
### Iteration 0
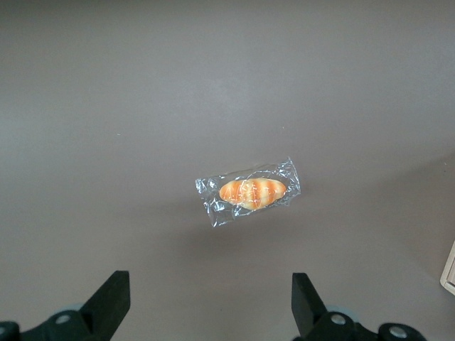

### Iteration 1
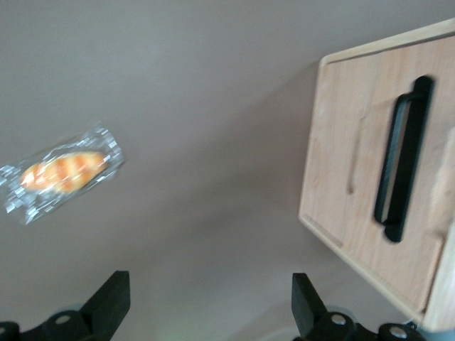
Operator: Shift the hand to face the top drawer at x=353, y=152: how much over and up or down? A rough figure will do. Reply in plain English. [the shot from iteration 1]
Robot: I'd say 8 inches to the right and 2 inches up.
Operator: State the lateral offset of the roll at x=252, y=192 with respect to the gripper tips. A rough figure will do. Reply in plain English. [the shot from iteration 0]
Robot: 2 inches to the right or so.
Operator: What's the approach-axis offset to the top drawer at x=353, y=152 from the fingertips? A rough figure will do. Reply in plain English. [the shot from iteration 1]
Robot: 11 inches along the approach axis.
